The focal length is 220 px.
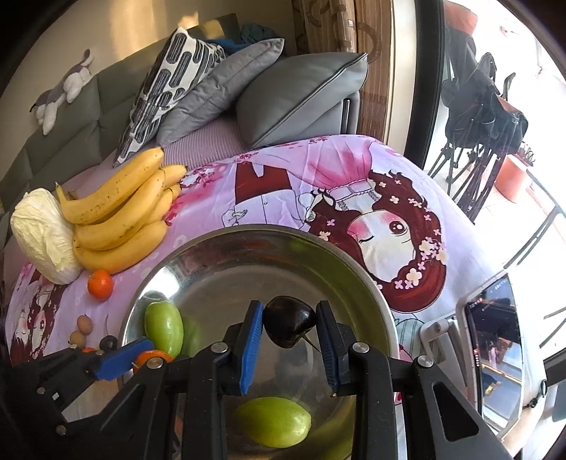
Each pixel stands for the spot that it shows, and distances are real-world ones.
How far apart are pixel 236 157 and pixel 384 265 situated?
1.056 ft

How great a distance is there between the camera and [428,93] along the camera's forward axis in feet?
1.557

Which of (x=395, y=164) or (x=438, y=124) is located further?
(x=438, y=124)

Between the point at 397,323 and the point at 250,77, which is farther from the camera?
the point at 250,77

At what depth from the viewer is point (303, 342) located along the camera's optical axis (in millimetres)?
168

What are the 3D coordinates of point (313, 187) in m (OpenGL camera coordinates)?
(0.037, 0.084, -0.287)

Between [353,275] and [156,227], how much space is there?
0.249 m

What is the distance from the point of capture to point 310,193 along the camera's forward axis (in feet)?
0.918

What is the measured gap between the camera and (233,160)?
37.2cm

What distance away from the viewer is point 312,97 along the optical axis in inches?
13.30

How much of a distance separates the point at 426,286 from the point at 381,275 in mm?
49

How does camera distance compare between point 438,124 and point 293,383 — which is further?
point 438,124

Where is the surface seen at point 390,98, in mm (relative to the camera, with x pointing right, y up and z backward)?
(295, 430, -455)

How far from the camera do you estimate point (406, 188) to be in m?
0.260

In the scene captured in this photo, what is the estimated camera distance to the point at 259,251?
0.690 ft

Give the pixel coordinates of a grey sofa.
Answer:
(88, 117)

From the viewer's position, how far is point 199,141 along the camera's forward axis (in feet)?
1.451

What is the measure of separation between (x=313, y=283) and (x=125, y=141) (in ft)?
1.993
